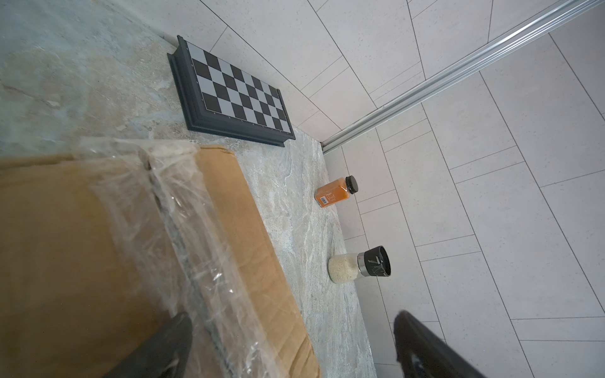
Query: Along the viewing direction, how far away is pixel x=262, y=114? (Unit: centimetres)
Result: Depth: 43.1 centimetres.
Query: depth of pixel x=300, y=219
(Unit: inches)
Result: Pixel x=300, y=219 sits about 19.3 inches away.
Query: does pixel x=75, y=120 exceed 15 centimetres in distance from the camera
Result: yes
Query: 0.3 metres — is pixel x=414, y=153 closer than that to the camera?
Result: no
